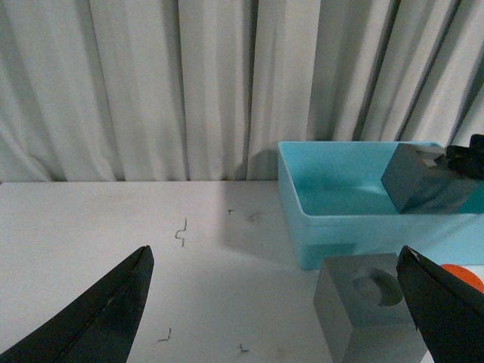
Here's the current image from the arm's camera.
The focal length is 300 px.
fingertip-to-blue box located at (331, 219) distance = 29.4 centimeters
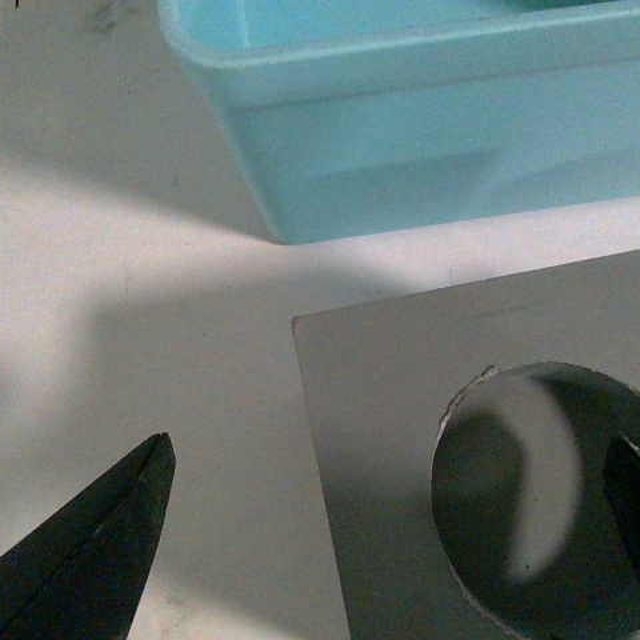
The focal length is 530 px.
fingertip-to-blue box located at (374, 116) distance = 7.5 centimeters
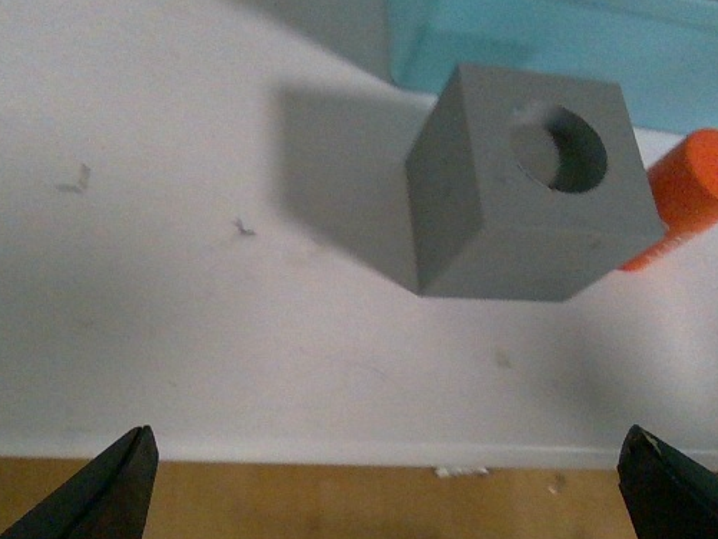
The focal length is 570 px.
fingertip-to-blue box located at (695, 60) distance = 34.6 centimeters
